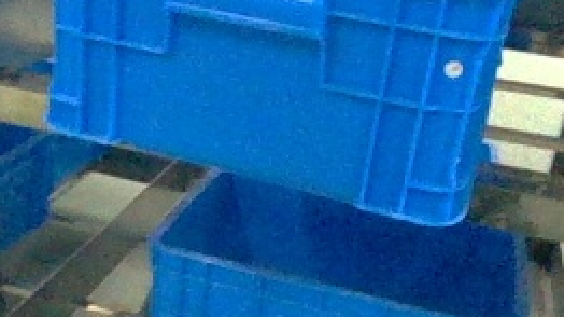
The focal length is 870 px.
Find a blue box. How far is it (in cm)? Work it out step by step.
Position in the image: (274, 26)
Endpoints: (54, 8), (498, 64)
Size in the image = sqrt((498 - 54)^2 + (64 - 8)^2) = 448 px
Physical size: about 30.3 cm
Distance = focal length * physical size / size in the image = 870 * 30.3 / 448 = 58.8 cm
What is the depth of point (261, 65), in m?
0.57
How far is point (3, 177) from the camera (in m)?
1.19
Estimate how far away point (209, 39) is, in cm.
57.6
